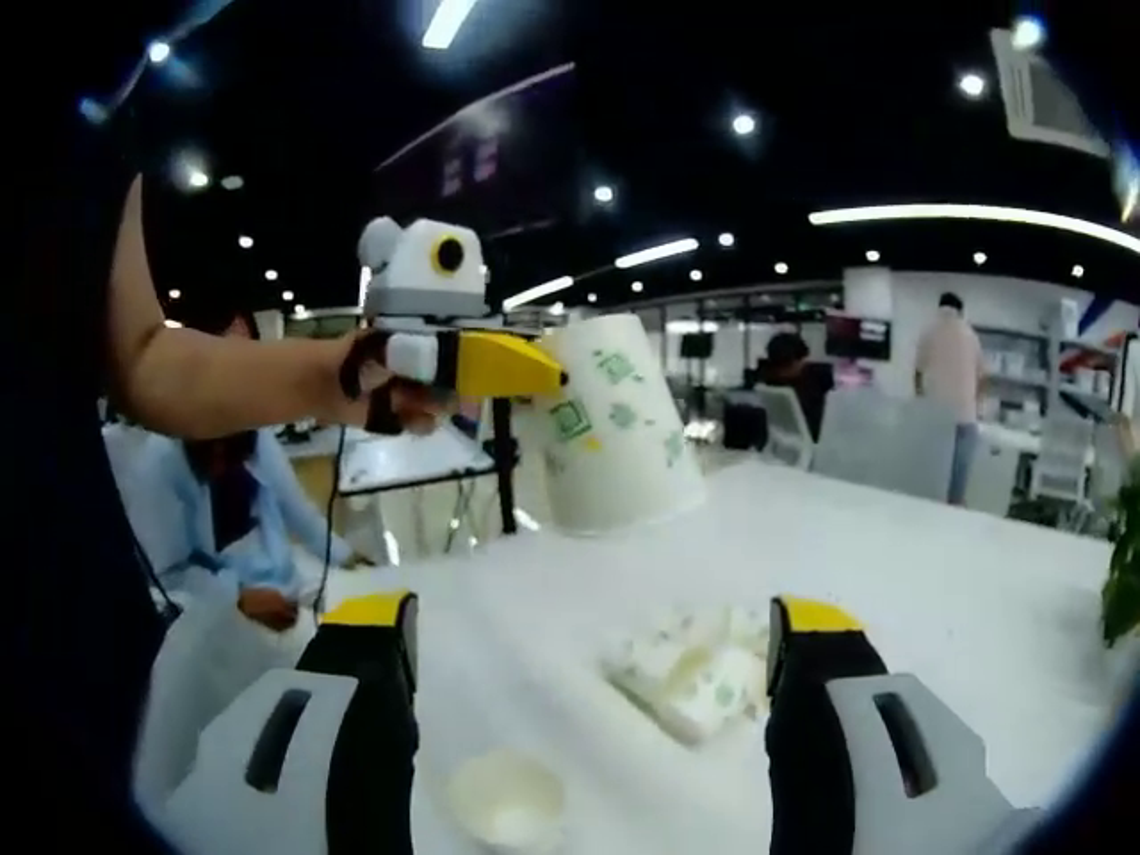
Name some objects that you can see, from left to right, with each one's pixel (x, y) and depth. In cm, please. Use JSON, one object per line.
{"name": "computer monitor", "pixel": [504, 164], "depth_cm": 52.4}
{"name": "computer monitor", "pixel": [699, 346], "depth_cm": 474.5}
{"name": "office chair", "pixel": [789, 439], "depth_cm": 209.7}
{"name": "computer monitor", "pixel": [846, 337], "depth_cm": 235.2}

